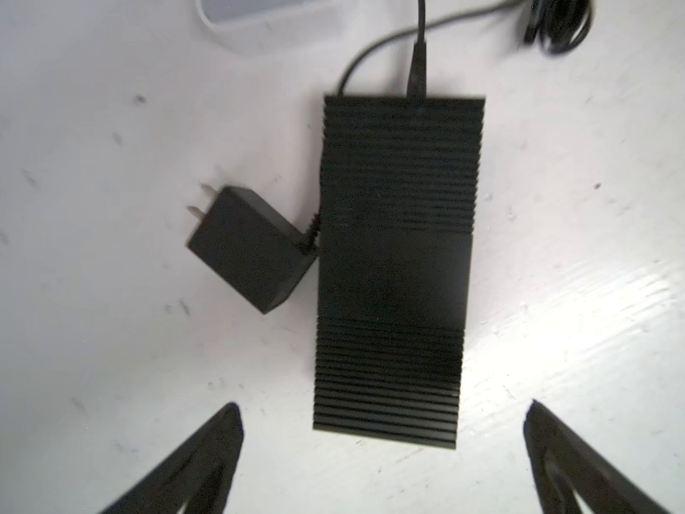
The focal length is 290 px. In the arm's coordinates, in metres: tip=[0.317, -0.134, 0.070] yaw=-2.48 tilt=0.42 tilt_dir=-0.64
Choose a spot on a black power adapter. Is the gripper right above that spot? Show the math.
Black power adapter: at (246, 249)
Where the gripper would land: (386, 369)
Gap right in the image ≈ -0.066 m
Gap up in the image ≈ 0.049 m
Image right, in the arm's axes = (cos(yaw), sin(yaw)) = (cos(-2.48), sin(-2.48)) = (-0.789, -0.614)
Image up, in the arm's axes = (-sin(yaw), cos(yaw)) = (0.614, -0.789)
Move = gap right · image right + gap up · image up = -0.066 · (-0.789, -0.614) + 0.049 · (0.614, -0.789) = (0.082, 0.002) m
Goal = tip + move = (0.317, -0.134) + (0.082, 0.002) = (0.399, -0.132) m
Distance to move = √(0.082² + 0.002²) = 0.082 m
Lined up (within 0.02 m)? 0.082 ≥ 0.02, so no
